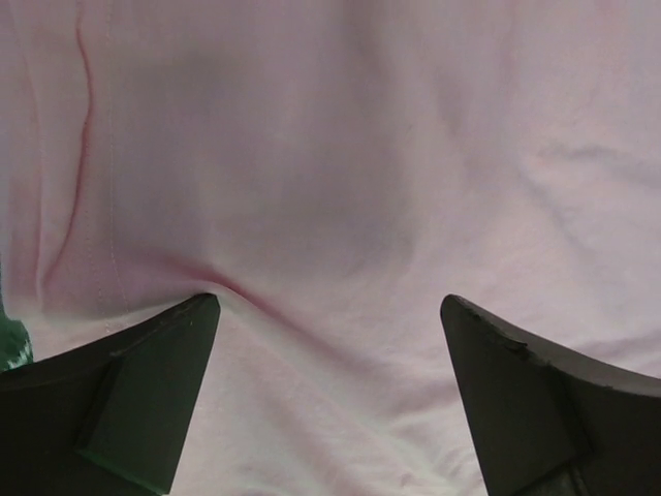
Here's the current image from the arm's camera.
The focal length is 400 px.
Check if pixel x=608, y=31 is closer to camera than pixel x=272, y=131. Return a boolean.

False

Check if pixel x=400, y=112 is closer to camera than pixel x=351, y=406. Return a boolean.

True

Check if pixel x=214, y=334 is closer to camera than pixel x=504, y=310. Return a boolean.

True

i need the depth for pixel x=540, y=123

16.0 centimetres.

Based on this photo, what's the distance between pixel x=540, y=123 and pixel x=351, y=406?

15.5 centimetres.

